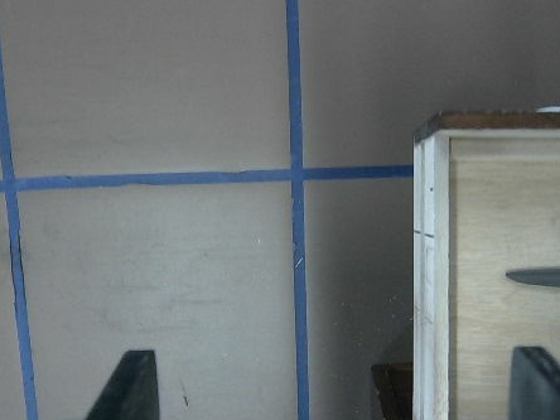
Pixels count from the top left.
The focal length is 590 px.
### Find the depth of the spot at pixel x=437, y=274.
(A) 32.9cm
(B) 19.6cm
A

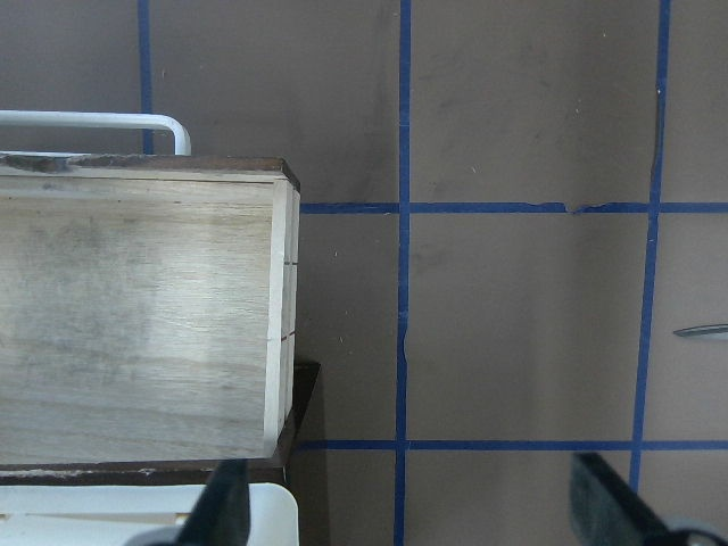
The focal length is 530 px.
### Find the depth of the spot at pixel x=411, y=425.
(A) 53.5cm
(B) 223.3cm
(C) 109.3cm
A

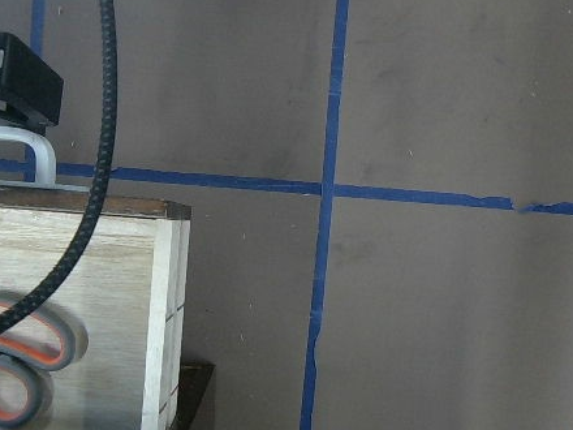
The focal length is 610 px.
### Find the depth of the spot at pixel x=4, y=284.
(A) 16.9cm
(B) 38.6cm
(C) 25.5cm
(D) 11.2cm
B

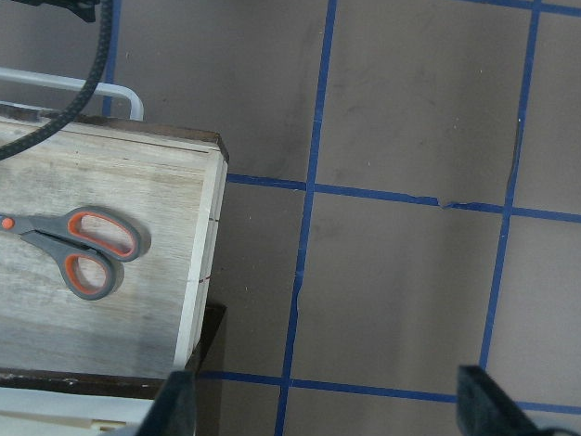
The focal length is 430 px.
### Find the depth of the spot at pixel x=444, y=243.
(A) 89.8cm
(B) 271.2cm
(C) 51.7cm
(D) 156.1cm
C

